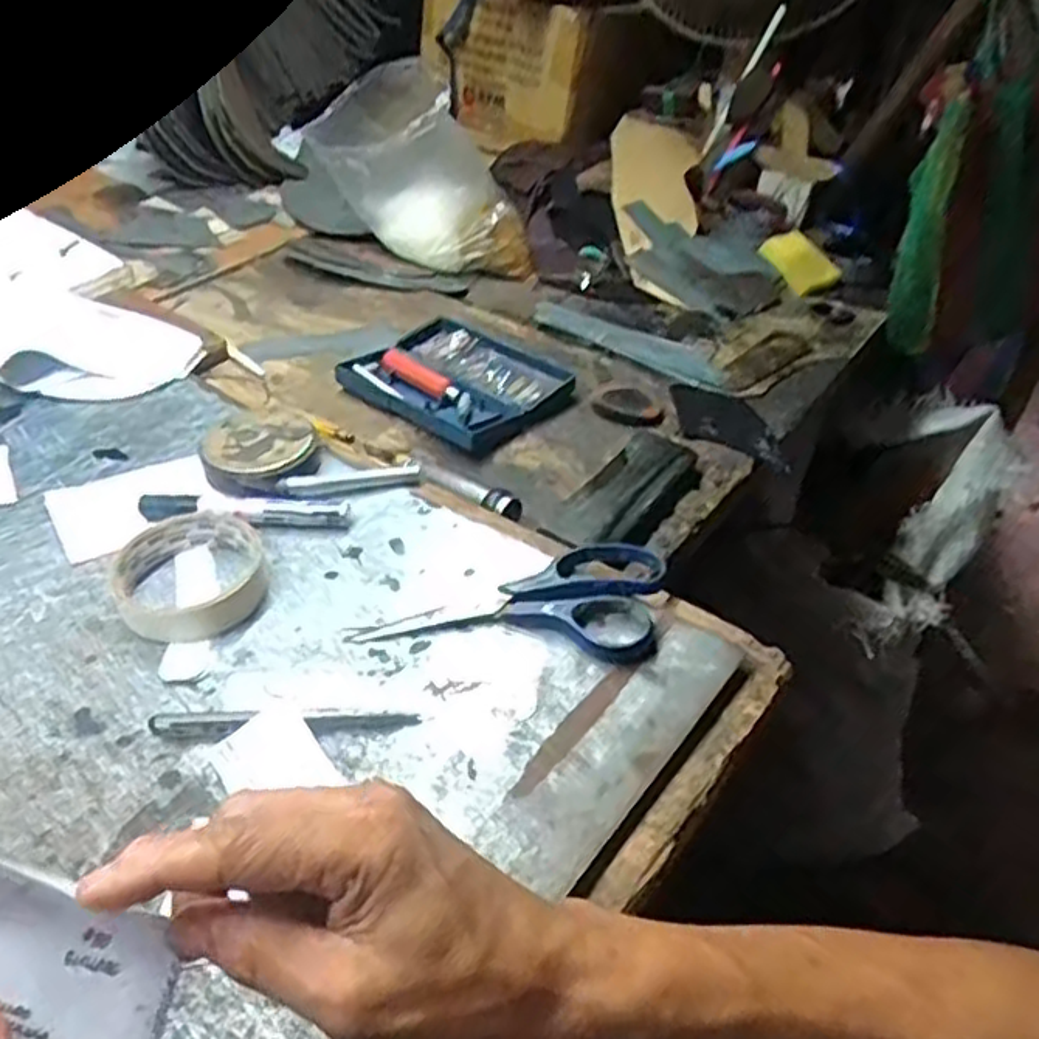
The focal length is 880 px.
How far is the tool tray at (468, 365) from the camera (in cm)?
73.3
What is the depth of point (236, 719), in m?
0.440
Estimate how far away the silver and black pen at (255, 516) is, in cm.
55.9
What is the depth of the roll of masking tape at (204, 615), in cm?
51.4
